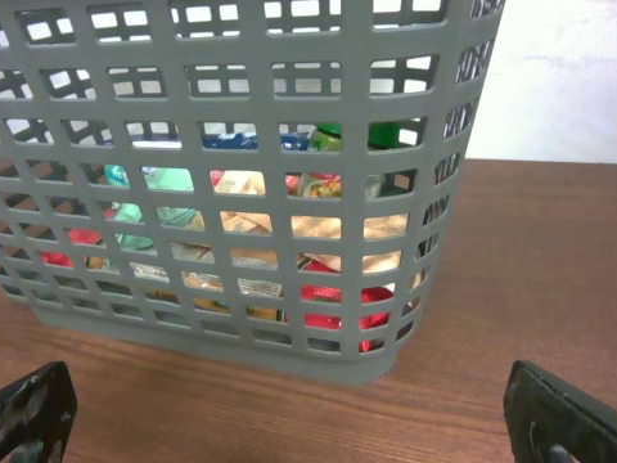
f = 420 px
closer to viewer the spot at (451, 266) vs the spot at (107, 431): the spot at (107, 431)
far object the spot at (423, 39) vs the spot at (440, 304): the spot at (440, 304)
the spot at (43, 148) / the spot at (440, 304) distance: 30.0 centimeters
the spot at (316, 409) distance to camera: 27.3 centimeters
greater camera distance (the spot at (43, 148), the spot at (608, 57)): the spot at (608, 57)
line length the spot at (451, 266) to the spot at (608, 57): 33.0 centimeters
